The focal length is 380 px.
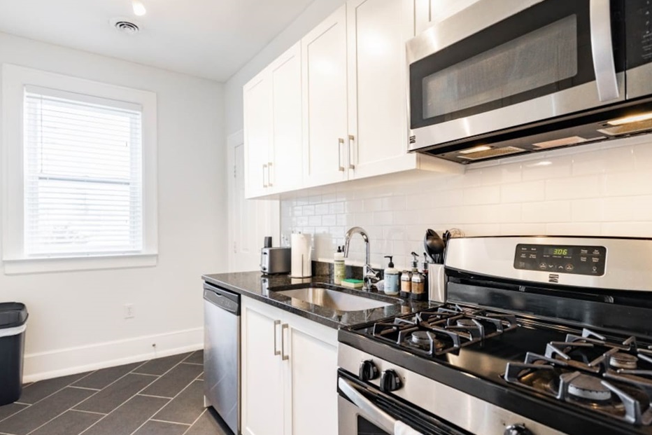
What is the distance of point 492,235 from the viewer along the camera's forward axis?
1.61 meters

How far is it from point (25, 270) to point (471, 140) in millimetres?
3432

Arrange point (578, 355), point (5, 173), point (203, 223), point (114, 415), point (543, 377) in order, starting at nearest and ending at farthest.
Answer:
point (543, 377) < point (578, 355) < point (114, 415) < point (5, 173) < point (203, 223)

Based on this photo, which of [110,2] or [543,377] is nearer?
[543,377]

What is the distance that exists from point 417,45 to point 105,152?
3.03 m

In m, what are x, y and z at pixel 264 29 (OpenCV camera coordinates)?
(-0.51, -1.52, 3.08)

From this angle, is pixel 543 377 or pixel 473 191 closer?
pixel 543 377

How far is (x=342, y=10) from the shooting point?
1.90 meters

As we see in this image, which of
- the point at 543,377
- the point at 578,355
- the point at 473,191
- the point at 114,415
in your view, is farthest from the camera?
the point at 114,415

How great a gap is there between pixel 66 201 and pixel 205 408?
2.14 m

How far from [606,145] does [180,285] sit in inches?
138

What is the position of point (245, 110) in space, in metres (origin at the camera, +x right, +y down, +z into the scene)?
(-0.61, -0.80, 2.83)

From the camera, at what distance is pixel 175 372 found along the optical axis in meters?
3.14

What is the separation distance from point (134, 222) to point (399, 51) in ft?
9.71

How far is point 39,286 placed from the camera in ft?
9.75

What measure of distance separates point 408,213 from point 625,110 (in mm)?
1037

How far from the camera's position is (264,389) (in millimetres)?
1807

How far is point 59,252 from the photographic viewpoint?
307 centimetres

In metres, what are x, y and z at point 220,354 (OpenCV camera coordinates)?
(-0.64, 0.83, 2.21)

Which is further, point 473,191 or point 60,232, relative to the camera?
point 60,232

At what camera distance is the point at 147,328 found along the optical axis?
3.49m

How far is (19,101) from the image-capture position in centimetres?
292

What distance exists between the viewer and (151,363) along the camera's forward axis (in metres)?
3.33
